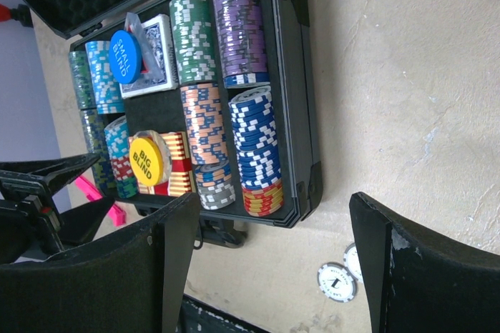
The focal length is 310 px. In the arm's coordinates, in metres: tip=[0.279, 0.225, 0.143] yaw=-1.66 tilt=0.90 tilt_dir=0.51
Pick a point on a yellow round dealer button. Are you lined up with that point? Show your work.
Yellow round dealer button: pixel (146, 157)
Going straight down, the gripper lands at: (369, 160)
Offset right in the picture ≈ -0.195 m
Offset up in the picture ≈ -0.004 m
Picture right, in the arm's axes = (cos(yaw), sin(yaw)) = (cos(-1.66), sin(-1.66)) = (-0.089, -0.996)
Picture up, in the arm's axes = (-sin(yaw), cos(yaw)) = (0.996, -0.089)
Move = offset right · picture right + offset up · picture up = -0.195 · (-0.089, -0.996) + (-0.004) · (0.996, -0.089) = (0.013, 0.195) m
New position = tip + move = (0.279, 0.225) + (0.013, 0.195) = (0.292, 0.420) m
Length of the move = √(0.013² + 0.195²) = 0.195 m
Lined up (within 0.02 m)? 0.195 ≥ 0.02, so no
